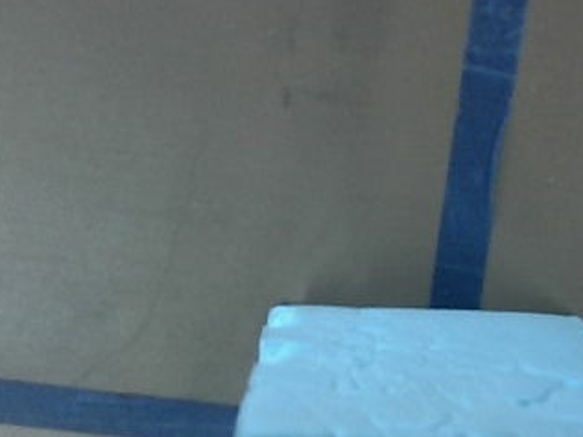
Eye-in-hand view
### What is the distance between the camera and the point at x=432, y=279, in cm? Roughly is fine. Say it as you would aloud.
Sixteen centimetres

### What is the distance between the camera and the point at x=233, y=146, in cm? Roughly is fine. Say it as you would aloud.
Sixteen centimetres

### What is the distance between the camera and the point at x=342, y=354, in cm? Roughly is fine. Say it as you would aloud.
Fourteen centimetres

### What is the distance between the camera and the point at x=89, y=159, in cm? Roughly is fine. Say it as you would aloud.
Seventeen centimetres

